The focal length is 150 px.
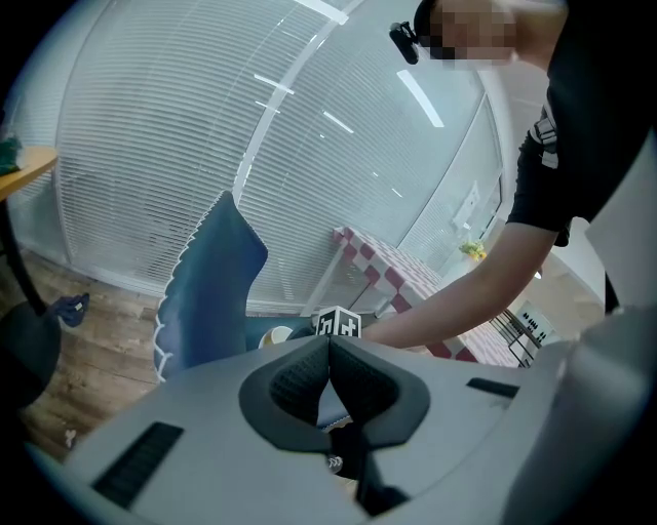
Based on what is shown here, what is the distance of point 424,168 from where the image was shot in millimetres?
844

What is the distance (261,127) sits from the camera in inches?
17.30

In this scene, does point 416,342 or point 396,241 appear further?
point 396,241

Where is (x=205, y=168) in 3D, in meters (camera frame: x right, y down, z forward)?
(-0.481, -0.360, 0.445)

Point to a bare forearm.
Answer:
[463, 287]

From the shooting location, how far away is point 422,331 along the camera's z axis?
25.6 centimetres

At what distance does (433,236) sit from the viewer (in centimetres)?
132.1

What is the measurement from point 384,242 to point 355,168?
569mm

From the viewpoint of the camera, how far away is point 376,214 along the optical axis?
0.918 meters

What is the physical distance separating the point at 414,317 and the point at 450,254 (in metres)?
2.057

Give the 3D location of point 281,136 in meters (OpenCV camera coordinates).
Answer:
(-0.194, -0.498, 0.501)

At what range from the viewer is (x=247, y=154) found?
0.475m

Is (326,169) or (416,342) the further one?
(326,169)

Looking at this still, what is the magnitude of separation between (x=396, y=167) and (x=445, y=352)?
3.022 ft

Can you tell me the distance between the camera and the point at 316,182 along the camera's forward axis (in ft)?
2.198

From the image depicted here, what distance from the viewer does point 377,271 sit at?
0.630 m

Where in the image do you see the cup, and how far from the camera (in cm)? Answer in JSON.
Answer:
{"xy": [274, 335], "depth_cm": 38.9}

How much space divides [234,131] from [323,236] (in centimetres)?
64.3

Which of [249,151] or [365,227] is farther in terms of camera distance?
[365,227]
